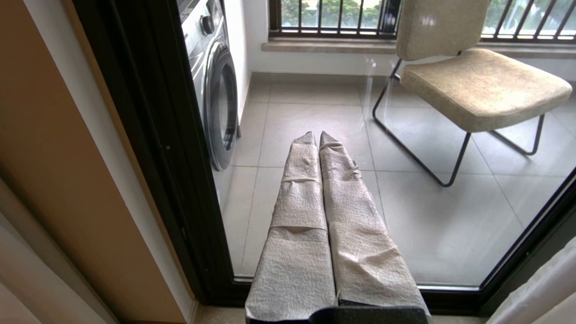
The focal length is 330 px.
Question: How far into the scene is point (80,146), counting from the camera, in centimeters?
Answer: 51.9 centimeters

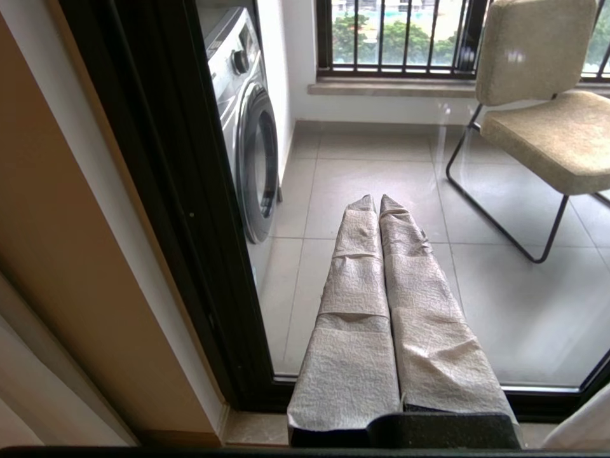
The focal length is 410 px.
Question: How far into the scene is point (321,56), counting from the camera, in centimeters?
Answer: 184.1 centimeters

